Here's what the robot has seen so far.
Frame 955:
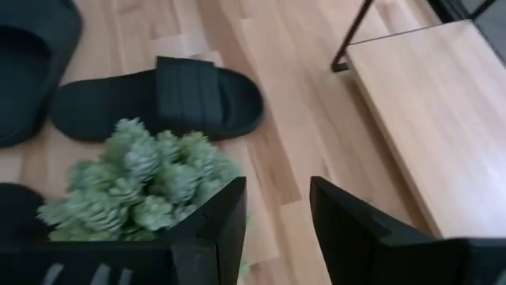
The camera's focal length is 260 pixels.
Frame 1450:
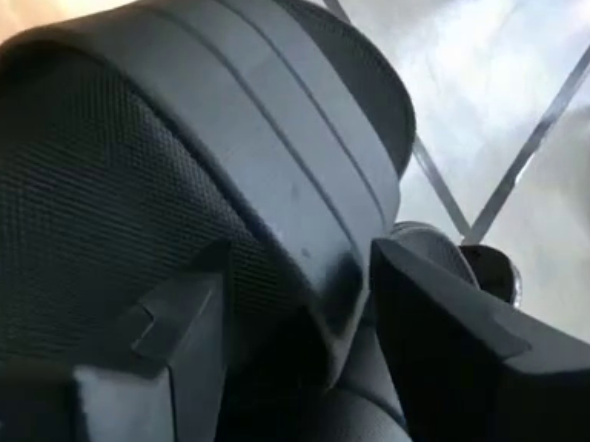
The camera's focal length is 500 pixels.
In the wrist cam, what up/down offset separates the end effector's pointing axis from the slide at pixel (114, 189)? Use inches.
0.8 in up
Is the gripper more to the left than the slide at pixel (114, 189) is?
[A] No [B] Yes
[A] No
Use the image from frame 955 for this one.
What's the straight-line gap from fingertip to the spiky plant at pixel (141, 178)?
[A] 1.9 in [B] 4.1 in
[B] 4.1 in
